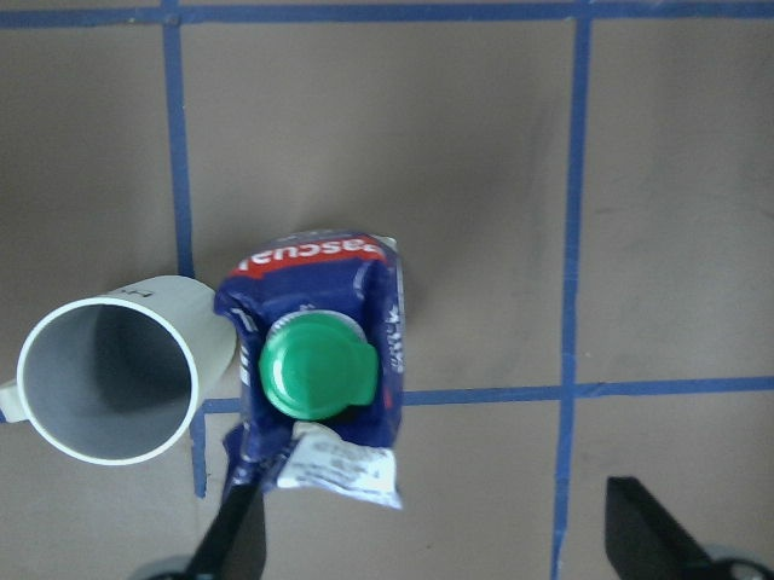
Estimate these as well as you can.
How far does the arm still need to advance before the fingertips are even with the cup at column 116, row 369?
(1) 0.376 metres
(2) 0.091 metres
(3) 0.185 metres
(3)
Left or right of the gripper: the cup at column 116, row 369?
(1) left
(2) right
(1)
